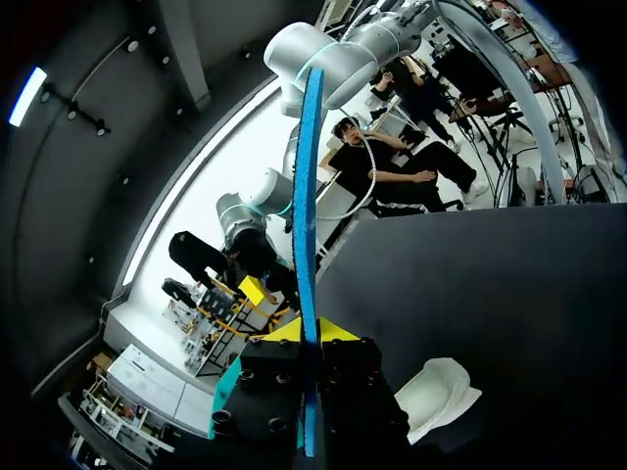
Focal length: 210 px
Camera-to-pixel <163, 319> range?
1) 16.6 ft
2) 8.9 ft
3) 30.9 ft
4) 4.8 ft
2

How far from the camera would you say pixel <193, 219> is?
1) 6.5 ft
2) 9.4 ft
2

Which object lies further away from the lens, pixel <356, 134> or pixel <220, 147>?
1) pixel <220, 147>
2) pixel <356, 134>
1

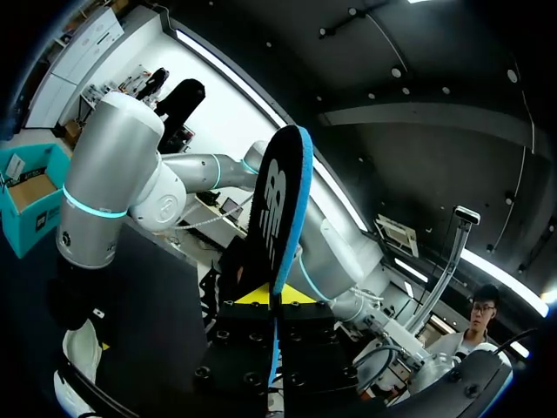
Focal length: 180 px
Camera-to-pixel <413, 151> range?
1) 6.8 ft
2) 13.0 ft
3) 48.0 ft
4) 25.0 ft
1

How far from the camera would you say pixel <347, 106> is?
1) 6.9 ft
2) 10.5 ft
1

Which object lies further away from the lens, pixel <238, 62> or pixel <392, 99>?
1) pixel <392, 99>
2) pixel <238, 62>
2

